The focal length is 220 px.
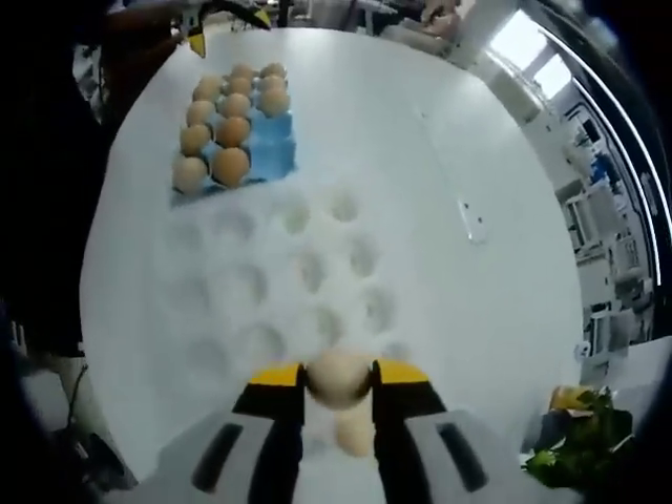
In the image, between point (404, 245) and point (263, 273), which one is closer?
point (263, 273)

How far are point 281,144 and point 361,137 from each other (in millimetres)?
120

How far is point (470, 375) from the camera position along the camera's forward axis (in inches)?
8.63

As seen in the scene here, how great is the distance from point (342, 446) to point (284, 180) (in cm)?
26.6

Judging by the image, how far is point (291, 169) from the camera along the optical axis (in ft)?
0.677

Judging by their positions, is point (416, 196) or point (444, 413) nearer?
point (444, 413)

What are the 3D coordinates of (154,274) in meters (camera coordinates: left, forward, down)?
(0.189, 0.169, 0.017)

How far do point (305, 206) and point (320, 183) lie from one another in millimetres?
31

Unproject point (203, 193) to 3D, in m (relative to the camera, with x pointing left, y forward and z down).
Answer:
(0.131, 0.179, -0.062)

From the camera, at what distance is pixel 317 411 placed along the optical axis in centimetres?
16.5

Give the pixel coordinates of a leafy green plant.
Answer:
(578, 446)

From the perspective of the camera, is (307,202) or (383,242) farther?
(383,242)

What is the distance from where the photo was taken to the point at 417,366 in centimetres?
20.8

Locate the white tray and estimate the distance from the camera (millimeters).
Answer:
[263,284], 183 millimeters

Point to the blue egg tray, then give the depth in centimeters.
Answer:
(275, 147), 21.5 centimeters

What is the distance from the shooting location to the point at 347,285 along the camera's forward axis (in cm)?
19.7

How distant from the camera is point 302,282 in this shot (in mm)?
191

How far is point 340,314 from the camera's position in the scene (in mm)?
193

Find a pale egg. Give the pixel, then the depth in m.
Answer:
(338, 376), 0.093 m

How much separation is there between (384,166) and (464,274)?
0.175m

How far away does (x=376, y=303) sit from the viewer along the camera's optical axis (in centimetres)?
21.1
